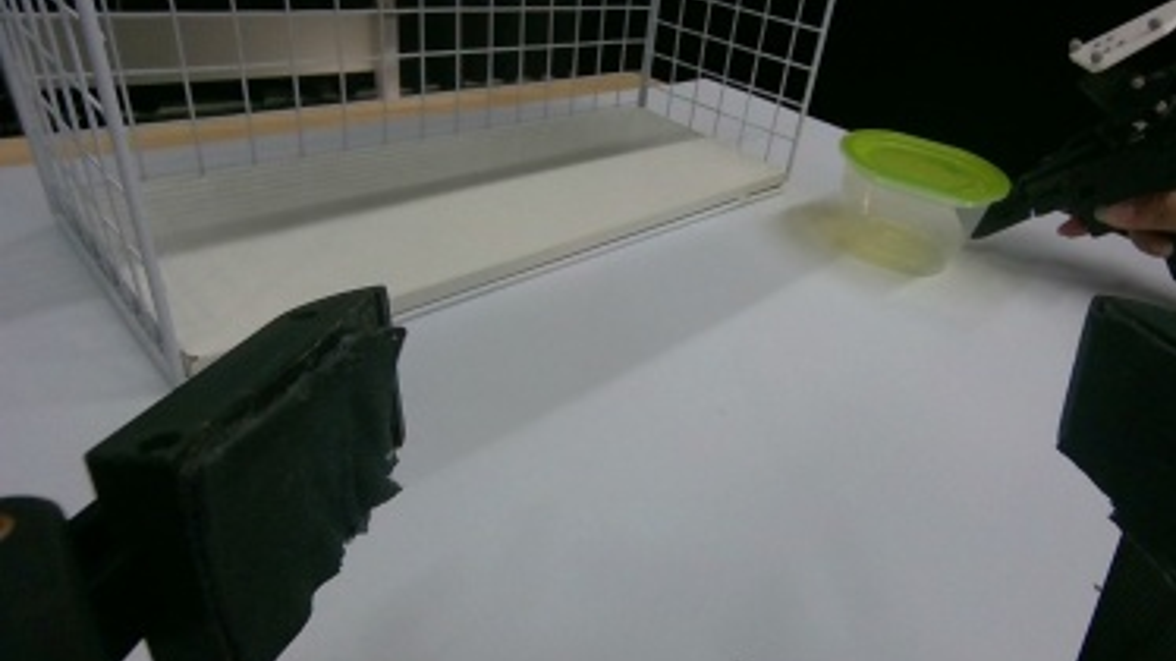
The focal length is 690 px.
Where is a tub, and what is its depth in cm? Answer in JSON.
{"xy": [919, 199], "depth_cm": 42.9}
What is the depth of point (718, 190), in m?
0.454
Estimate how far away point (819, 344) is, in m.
0.341
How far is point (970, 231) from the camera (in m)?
0.436
